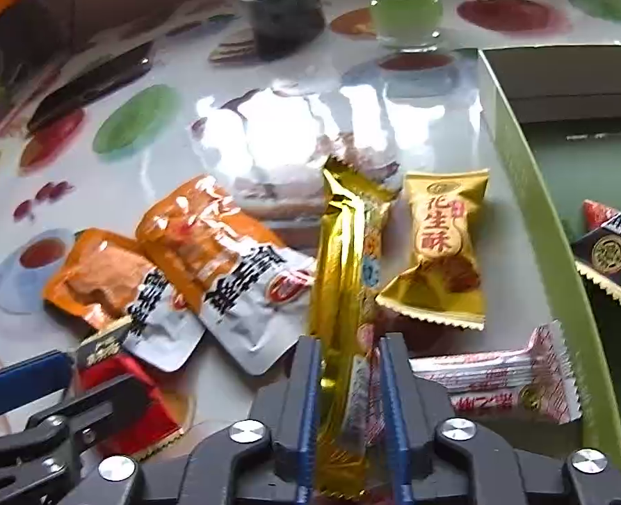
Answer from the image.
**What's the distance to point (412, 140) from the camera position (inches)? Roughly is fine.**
9 inches

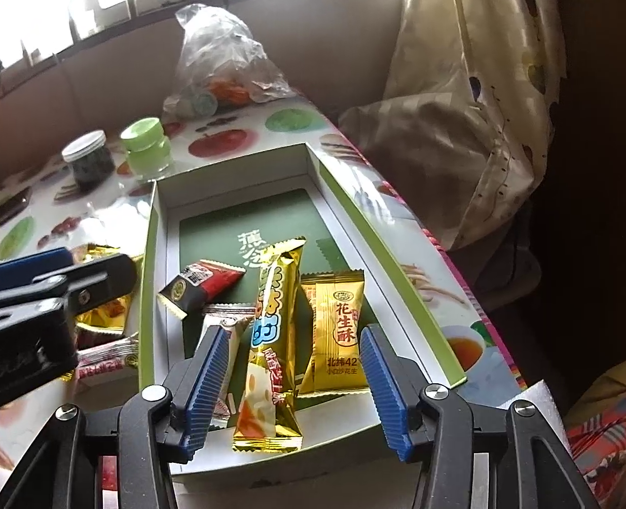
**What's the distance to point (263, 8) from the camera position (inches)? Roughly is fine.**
19 inches

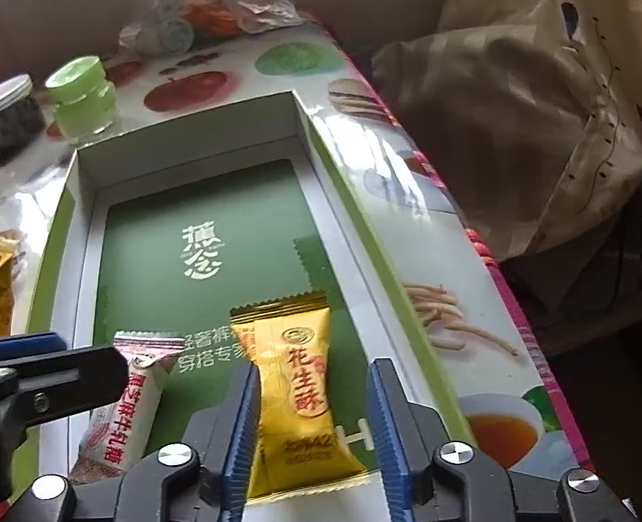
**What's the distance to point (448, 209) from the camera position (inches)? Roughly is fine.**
9 inches

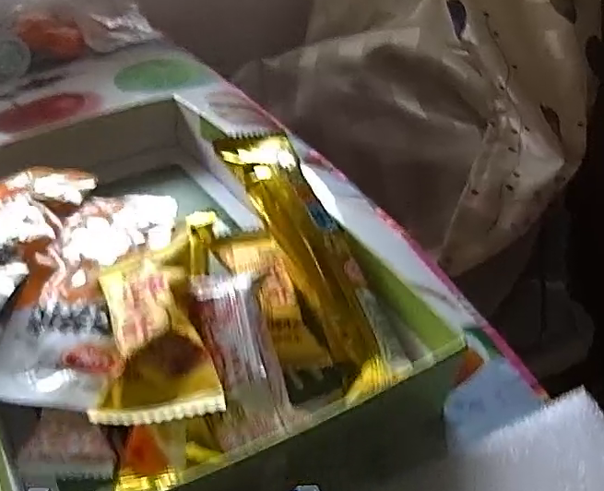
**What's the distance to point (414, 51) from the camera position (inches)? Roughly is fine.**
24 inches

